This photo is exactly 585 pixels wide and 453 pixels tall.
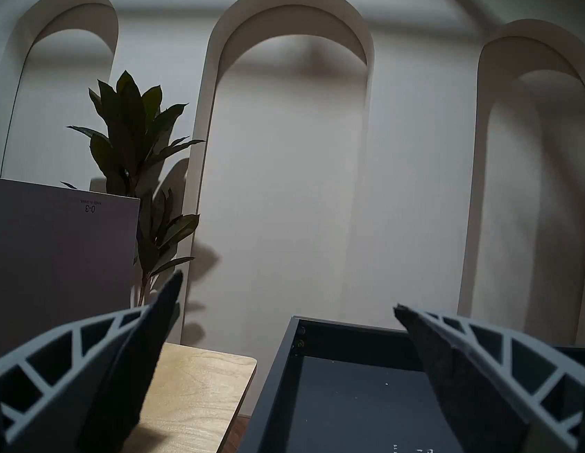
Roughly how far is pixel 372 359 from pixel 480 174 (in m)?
1.51

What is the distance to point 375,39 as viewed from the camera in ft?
4.91

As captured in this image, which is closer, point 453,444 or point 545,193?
point 453,444

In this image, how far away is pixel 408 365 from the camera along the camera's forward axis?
47.2cm

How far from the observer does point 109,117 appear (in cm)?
124.1

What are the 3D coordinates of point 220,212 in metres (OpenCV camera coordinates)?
(-0.371, -0.069, 1.731)

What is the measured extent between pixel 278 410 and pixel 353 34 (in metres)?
1.86

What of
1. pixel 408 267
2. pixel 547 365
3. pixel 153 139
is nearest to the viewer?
pixel 547 365

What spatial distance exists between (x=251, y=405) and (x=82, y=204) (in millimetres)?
1716

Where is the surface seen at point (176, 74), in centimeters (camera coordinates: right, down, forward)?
(-55.6, -72.8, 154.8)

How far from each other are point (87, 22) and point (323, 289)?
206.3 cm

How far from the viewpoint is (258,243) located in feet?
5.62

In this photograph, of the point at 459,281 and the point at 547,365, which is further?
the point at 459,281

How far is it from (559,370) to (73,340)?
0.372ft

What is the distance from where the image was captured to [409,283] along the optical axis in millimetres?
1468

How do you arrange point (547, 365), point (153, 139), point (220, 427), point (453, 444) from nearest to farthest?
point (547, 365)
point (453, 444)
point (220, 427)
point (153, 139)

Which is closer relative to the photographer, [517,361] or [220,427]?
[517,361]

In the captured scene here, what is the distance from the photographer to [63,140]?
5.803 feet

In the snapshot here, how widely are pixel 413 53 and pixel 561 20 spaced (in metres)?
0.87

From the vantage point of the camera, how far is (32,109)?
1793 millimetres

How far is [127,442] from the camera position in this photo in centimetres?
34.4

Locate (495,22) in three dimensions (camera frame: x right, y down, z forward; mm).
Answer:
(996, -993, 1460)

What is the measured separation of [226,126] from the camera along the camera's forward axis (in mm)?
1733
